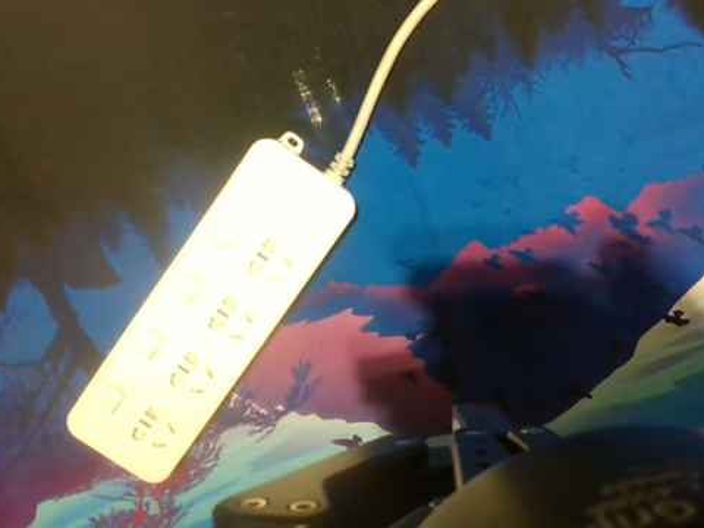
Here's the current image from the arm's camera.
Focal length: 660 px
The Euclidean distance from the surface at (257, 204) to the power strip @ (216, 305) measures 6.8 centimetres.
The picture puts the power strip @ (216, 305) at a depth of 41.1 centimetres.
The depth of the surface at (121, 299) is 42.9 centimetres.
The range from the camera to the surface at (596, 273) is 42.2 centimetres.
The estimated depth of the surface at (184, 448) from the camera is 43.1 centimetres.
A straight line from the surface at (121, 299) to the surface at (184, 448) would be 10.3 centimetres long.
